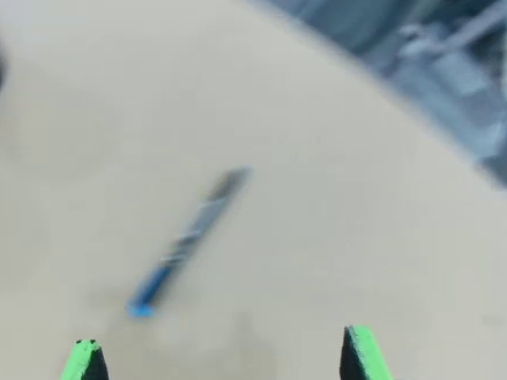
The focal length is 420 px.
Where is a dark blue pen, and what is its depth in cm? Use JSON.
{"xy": [140, 306], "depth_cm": 29.2}
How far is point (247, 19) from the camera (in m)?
0.358
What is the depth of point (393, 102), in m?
0.381
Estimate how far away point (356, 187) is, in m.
0.354
